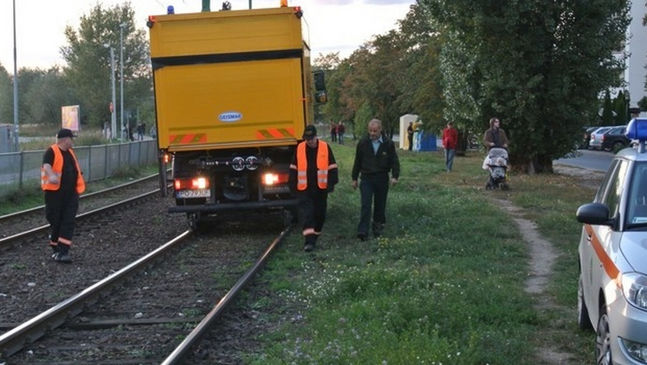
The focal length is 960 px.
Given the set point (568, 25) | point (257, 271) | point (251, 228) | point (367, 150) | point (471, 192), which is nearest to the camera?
point (257, 271)

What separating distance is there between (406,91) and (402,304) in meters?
43.4

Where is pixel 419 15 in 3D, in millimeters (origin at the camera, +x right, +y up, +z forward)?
(5139, 8910, 51522)

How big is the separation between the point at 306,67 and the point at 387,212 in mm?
3228

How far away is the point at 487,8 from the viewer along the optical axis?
1042 inches

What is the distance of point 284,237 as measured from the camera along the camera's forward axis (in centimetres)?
1543

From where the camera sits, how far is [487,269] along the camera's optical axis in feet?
36.8

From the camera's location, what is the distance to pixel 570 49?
26.6 meters

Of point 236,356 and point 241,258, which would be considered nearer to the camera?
point 236,356

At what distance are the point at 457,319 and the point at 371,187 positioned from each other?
247 inches

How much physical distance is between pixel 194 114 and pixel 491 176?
9802 millimetres

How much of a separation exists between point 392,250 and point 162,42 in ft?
16.9

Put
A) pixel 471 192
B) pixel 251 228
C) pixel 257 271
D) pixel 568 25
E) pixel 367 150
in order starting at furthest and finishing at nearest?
pixel 568 25 → pixel 471 192 → pixel 251 228 → pixel 367 150 → pixel 257 271

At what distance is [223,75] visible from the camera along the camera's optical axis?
15.2m

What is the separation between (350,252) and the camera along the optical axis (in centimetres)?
1328

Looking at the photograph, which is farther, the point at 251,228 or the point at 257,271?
the point at 251,228

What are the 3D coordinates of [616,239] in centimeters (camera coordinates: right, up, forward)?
(197, -38, 649)

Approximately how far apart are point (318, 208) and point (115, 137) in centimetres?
6072

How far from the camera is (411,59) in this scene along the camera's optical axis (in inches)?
2065

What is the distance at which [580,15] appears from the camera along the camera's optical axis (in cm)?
2643

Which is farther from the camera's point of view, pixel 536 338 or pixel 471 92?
pixel 471 92

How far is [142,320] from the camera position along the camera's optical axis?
9.00 metres

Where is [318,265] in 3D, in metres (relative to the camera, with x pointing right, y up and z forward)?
(-0.06, -1.06, 12.26)
